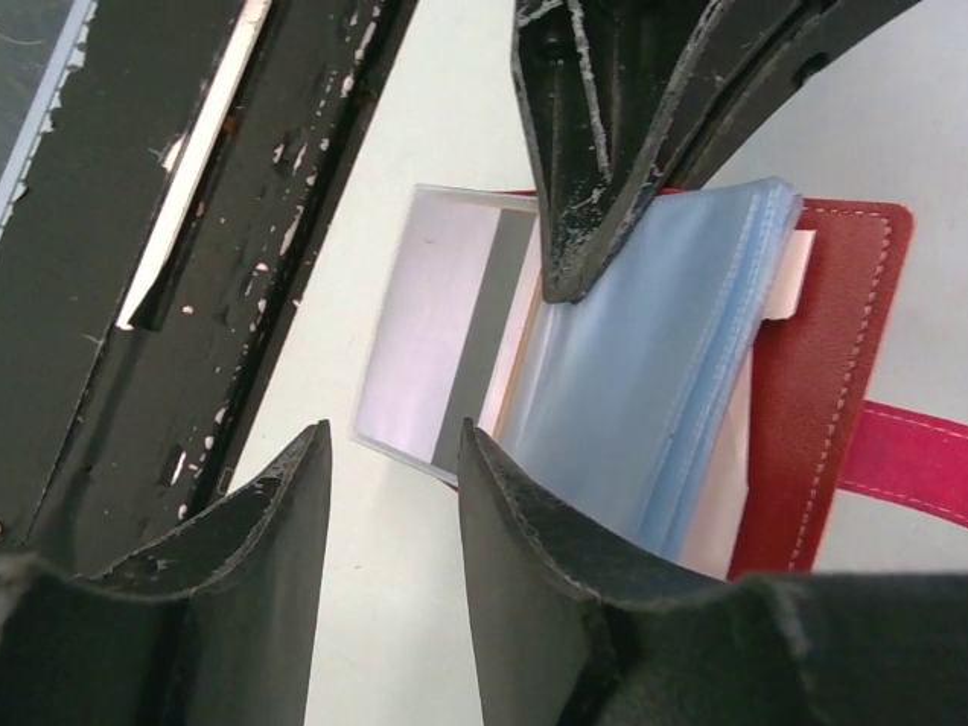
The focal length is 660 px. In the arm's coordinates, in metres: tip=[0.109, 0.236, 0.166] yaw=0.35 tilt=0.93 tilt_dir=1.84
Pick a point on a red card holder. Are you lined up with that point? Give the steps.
Red card holder: pixel (818, 349)
Spot straight below the gripper: (369, 421)
Gap right in the image ≈ 0.090 m
Gap up in the image ≈ 0.020 m
Image right, in the arm's axes = (cos(yaw), sin(yaw)) = (cos(0.35), sin(0.35)) = (0.939, 0.343)
Image up, in the arm's axes = (-sin(yaw), cos(yaw)) = (-0.343, 0.939)
Move = gap right × image right + gap up × image up = 0.090 × (0.939, 0.343) + 0.020 × (-0.343, 0.939) = (0.078, 0.050) m
New position = tip + move = (0.109, 0.236) + (0.078, 0.050) = (0.187, 0.286) m
Distance to move = √(0.078² + 0.050²) = 0.093 m
Lined up (within 0.02 m)? 0.093 ≥ 0.02, so no
